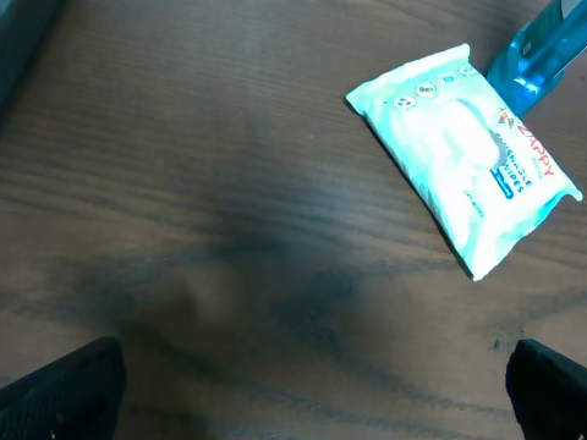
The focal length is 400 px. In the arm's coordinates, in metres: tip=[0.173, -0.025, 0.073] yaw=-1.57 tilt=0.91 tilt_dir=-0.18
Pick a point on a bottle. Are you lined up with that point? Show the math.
Bottle: at (553, 38)
Going straight down, the gripper lands at: (265, 379)
Gap right in the image ≈ 0.147 m
Gap up in the image ≈ 0.180 m
Image right, in the arm's axes = (cos(yaw), sin(yaw)) = (cos(-1.57), sin(-1.57)) = (0.001, -1.000)
Image up, in the arm's axes = (-sin(yaw), cos(yaw)) = (1.000, 0.001)
Move = gap right × image right + gap up × image up = 0.147 × (0.001, -1.000) + 0.180 × (1.000, 0.001) = (0.180, -0.147) m
Goal = tip + move = (0.173, -0.025) + (0.180, -0.147) = (0.353, -0.172) m
Length of the move = √(0.180² + (-0.147)²) = 0.232 m
Lined up (within 0.02 m)? 0.232 ≥ 0.02, so no
